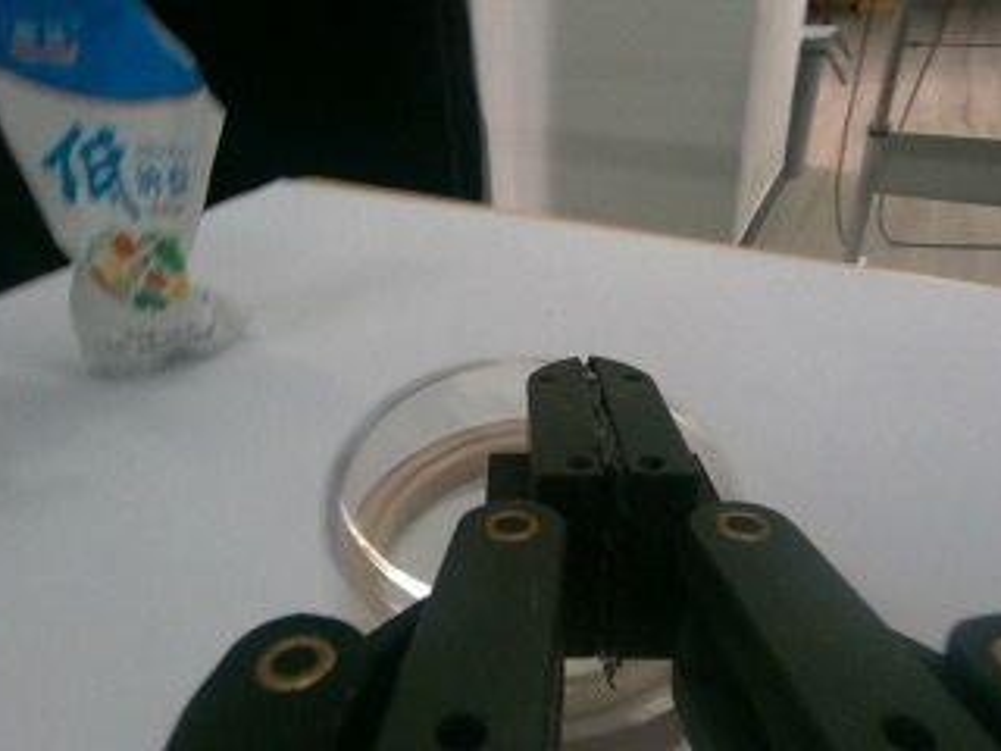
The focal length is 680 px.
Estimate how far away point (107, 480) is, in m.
0.298
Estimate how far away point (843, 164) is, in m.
2.390
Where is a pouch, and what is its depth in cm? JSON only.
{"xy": [123, 189], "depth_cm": 32.5}
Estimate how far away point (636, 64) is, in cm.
164.3
